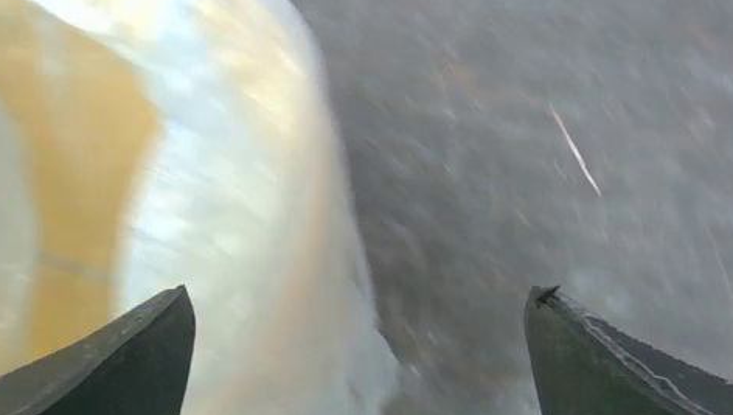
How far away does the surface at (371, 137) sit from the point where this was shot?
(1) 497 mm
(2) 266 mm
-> 1
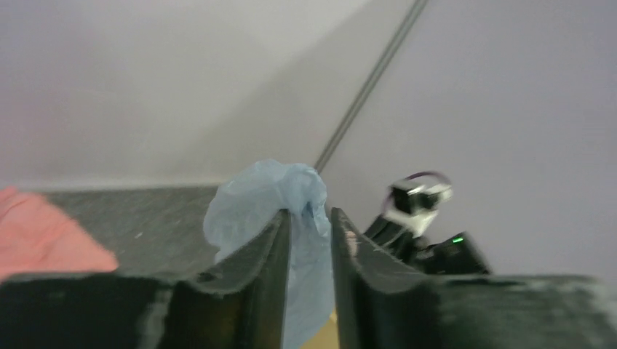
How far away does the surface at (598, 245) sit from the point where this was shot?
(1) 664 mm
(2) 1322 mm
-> 1
